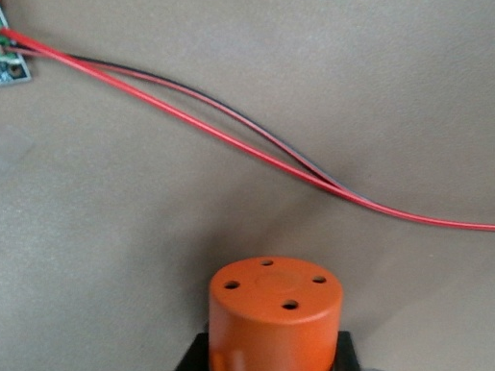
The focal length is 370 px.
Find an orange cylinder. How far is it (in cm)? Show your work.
Pixel: (274, 305)
Opposite edges: (210, 346), (335, 346)
Apparent size = 335 - 210 = 125 px
Physical size ~ 4.2 cm
Depth = focal length * physical size / apparent size = 370 * 4.2 / 125 = 12.4 cm
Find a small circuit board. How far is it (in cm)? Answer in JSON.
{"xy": [8, 69], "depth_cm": 11.2}
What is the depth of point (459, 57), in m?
0.133
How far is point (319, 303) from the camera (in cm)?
12.0
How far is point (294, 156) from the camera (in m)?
0.135
